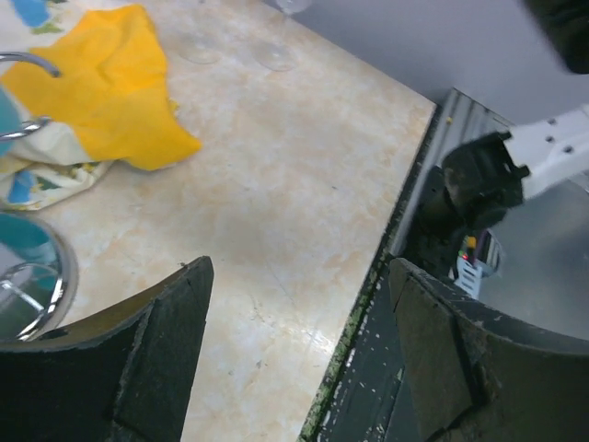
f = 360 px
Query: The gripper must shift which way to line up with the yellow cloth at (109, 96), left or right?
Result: Left
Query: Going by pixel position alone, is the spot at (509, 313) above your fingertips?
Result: No
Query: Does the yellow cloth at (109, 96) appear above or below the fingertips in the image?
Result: Above
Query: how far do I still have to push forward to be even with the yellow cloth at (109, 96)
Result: Approx. 29.0 cm
